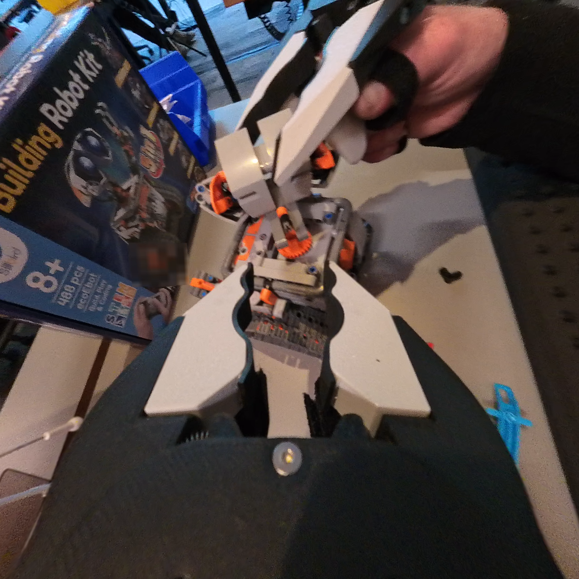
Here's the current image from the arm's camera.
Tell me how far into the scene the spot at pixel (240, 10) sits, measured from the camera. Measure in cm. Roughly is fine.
268 cm.
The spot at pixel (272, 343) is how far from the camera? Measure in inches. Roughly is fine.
11 in.
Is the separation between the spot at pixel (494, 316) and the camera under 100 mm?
No.
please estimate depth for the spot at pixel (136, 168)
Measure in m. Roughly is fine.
0.30 m.
